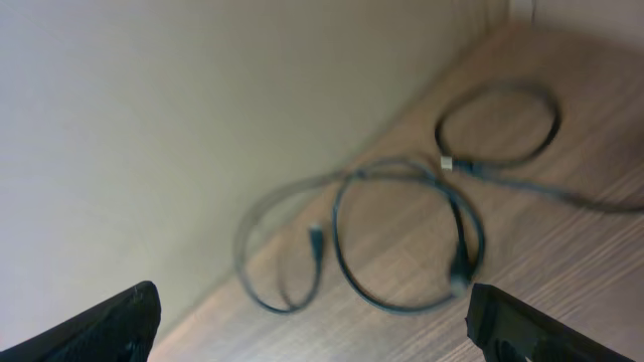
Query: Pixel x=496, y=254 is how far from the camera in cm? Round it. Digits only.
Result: 32
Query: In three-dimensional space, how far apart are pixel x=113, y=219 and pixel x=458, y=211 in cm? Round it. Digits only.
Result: 37
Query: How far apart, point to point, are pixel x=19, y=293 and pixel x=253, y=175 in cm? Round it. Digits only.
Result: 27
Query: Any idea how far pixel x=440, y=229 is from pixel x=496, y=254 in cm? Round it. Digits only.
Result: 6
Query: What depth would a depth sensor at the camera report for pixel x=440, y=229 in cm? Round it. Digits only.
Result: 35
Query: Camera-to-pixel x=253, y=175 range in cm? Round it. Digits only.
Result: 39
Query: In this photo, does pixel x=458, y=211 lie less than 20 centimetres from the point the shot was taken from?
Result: no
